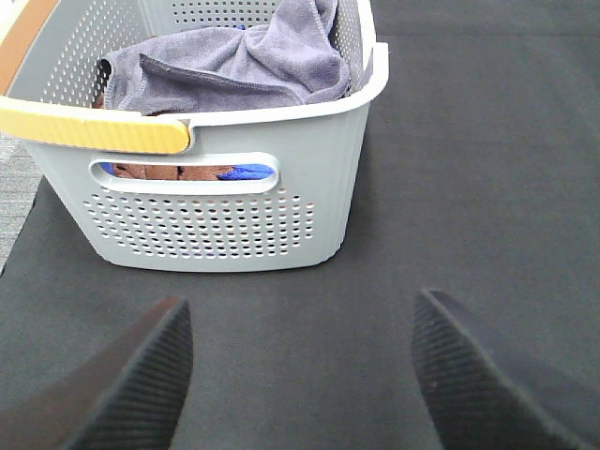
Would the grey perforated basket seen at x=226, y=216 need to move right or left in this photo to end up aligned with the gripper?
right
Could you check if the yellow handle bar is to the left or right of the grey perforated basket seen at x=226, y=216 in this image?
left
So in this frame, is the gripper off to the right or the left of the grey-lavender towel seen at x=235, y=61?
right
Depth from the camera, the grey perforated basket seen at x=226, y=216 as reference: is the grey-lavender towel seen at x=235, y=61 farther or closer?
farther
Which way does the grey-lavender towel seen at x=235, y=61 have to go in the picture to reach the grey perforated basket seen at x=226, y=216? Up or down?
down
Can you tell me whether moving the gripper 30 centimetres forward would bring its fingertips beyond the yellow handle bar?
yes
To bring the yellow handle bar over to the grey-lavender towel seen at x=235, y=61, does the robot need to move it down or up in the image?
up
